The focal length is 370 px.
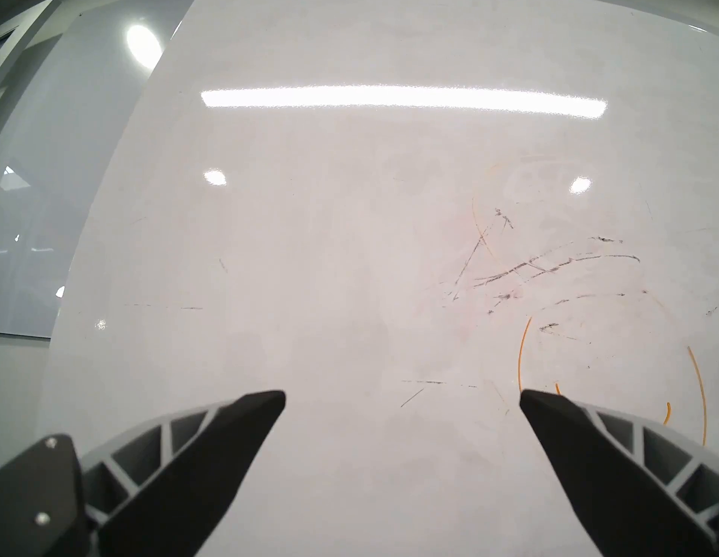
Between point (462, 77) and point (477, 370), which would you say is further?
point (462, 77)

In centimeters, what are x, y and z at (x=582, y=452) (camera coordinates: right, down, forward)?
(5.1, 4.0, 7.3)

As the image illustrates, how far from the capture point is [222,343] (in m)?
0.363

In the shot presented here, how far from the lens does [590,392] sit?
0.314 metres

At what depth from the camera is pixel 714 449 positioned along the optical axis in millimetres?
274

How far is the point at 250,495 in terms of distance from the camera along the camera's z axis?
30.6 centimetres

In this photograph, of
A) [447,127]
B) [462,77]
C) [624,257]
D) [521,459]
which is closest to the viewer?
[521,459]

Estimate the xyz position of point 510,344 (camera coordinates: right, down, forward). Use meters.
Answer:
(0.147, 0.064, 0.339)

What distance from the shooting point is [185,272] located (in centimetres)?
39.5

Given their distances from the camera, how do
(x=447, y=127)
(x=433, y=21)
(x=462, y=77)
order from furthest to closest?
(x=433, y=21)
(x=462, y=77)
(x=447, y=127)

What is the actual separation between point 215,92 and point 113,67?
0.264m

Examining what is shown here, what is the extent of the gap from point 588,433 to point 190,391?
35.6 cm

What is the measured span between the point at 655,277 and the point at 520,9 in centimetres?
48.8

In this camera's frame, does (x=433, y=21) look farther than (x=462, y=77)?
Yes

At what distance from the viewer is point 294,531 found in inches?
11.50

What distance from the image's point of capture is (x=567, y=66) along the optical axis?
1.570ft

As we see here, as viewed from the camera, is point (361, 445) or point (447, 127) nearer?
point (361, 445)

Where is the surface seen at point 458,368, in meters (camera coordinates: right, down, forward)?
(0.093, 0.085, 0.335)

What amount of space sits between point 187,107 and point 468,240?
1.355ft

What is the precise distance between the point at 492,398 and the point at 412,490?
0.360 feet

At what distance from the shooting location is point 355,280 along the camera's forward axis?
377 millimetres

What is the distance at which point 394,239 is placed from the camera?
1.286 feet

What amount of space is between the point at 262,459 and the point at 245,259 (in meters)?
0.201
